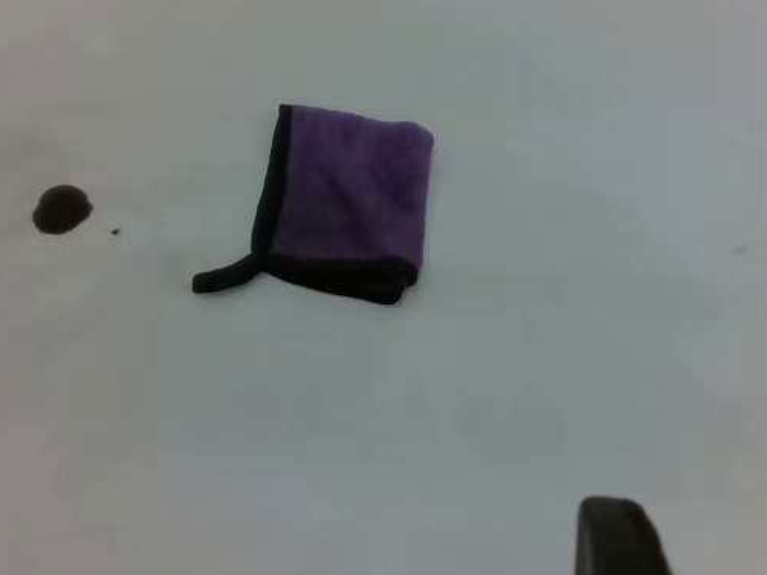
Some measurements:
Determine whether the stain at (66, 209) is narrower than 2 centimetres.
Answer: No
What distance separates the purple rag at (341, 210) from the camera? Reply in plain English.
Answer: It's 57.2 centimetres away.
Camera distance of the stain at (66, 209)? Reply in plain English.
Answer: The camera is 58.4 centimetres from the stain at (66, 209).
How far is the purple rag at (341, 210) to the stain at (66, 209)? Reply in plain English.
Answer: approx 17.0 centimetres
